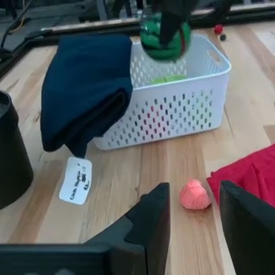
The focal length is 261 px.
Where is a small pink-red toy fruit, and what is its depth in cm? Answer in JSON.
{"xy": [194, 195], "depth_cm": 25.5}
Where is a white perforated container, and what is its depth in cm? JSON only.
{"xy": [166, 105], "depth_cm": 30.5}
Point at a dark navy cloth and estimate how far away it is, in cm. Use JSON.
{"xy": [88, 88], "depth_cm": 28.0}
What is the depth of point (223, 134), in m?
0.35
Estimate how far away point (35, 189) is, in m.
0.31
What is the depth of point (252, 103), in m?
0.40
